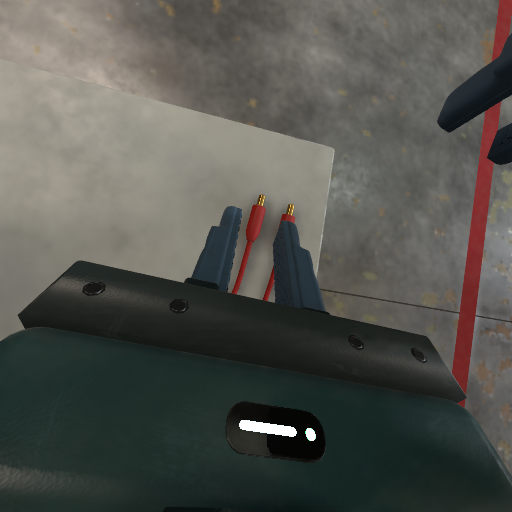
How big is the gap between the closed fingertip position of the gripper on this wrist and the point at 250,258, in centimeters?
11.4

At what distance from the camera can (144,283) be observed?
2.41 inches

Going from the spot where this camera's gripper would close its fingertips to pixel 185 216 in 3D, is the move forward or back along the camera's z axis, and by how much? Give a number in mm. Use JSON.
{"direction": "forward", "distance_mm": 104}

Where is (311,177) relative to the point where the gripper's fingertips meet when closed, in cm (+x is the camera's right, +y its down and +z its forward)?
(6.7, -7.8, 13.1)

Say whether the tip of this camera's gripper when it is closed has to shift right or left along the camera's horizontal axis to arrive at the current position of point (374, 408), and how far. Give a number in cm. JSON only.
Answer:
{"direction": "right", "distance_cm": 2.5}

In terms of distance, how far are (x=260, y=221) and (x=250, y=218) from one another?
0.012 meters

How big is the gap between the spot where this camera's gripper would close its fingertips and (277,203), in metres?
0.132

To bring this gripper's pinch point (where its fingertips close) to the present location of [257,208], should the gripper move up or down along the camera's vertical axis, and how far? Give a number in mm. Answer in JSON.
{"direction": "up", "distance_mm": 34}

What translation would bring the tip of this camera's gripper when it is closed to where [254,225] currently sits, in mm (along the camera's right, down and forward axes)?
(-3, -14, 99)

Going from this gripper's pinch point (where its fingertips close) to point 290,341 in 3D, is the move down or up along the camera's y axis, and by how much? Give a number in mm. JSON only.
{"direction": "down", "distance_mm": 42}

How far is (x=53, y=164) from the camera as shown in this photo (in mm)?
238

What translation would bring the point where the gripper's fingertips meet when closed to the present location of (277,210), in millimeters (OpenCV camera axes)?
(24, -35, 121)

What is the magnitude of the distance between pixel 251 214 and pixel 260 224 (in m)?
0.015

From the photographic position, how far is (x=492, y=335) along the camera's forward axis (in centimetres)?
125.3

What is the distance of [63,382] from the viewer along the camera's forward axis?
0.129 ft

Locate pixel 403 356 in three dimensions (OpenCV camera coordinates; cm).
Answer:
(4.3, 2.9, 6.6)

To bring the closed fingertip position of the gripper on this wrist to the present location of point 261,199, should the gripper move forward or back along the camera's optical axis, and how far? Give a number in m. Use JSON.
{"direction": "forward", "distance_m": 0.107}

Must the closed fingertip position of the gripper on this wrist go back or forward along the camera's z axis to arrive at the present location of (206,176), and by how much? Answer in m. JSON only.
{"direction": "forward", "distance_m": 0.111}

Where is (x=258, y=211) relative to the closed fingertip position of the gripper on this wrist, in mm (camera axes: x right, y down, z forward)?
(1, -30, 101)

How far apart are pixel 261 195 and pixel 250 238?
0.051 m
